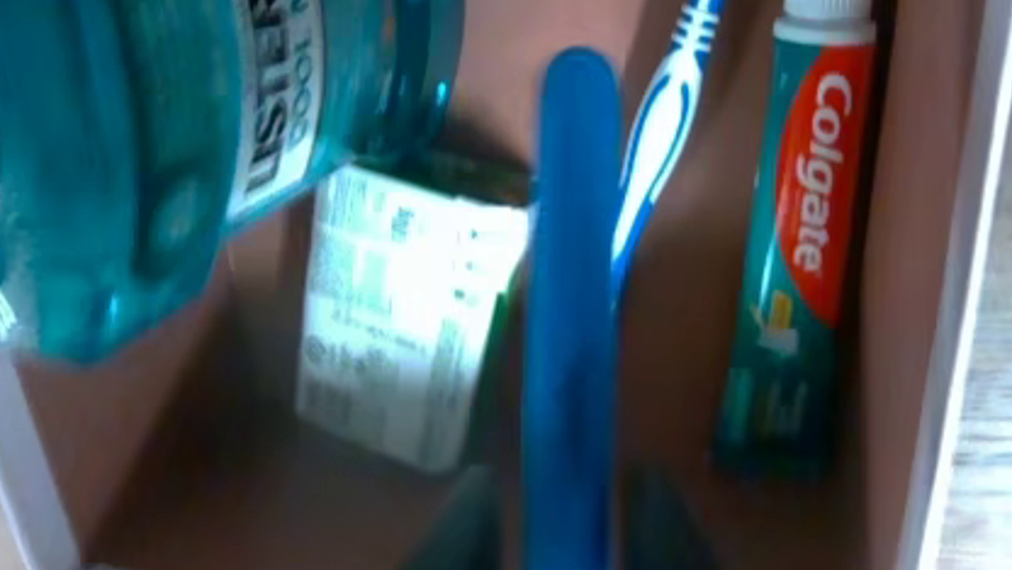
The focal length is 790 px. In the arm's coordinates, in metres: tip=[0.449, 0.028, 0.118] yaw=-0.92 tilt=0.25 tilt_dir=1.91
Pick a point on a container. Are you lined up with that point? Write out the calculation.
Container: pixel (210, 527)
Where the gripper would land: (652, 201)
Gap right in the image ≈ -0.109 m
Gap up in the image ≈ -0.085 m
Image right, in the arm's axes = (cos(yaw), sin(yaw)) = (cos(-0.92), sin(-0.92)) = (0.606, -0.796)
Image up, in the arm's axes = (-sin(yaw), cos(yaw)) = (0.796, 0.606)
Move = gap right × image right + gap up × image up = -0.109 × (0.606, -0.796) + (-0.085) × (0.796, 0.606) = (-0.134, 0.035) m
Goal = tip + move = (0.449, 0.028) + (-0.134, 0.035) = (0.315, 0.063) m
Length of the move = √((-0.134)² + 0.035²) = 0.138 m
Lined up (within 0.02 m)? 0.138 ≥ 0.02, so no
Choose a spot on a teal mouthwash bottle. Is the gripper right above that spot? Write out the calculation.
Teal mouthwash bottle: pixel (117, 6)
Where the gripper would land: (652, 201)
Gap right in the image ≈ -0.053 m
Gap up in the image ≈ 0.056 m
Image right, in the arm's axes = (cos(yaw), sin(yaw)) = (cos(-0.92), sin(-0.92)) = (0.606, -0.796)
Image up, in the arm's axes = (-sin(yaw), cos(yaw)) = (0.796, 0.606)
Move = gap right × image right + gap up × image up = -0.053 × (0.606, -0.796) + 0.056 × (0.796, 0.606) = (0.012, 0.076) m
Goal = tip + move = (0.449, 0.028) + (0.012, 0.076) = (0.461, 0.104) m
Length of the move = √(0.012² + 0.076²) = 0.077 m
Lined up (within 0.02 m)? 0.077 ≥ 0.02, so no
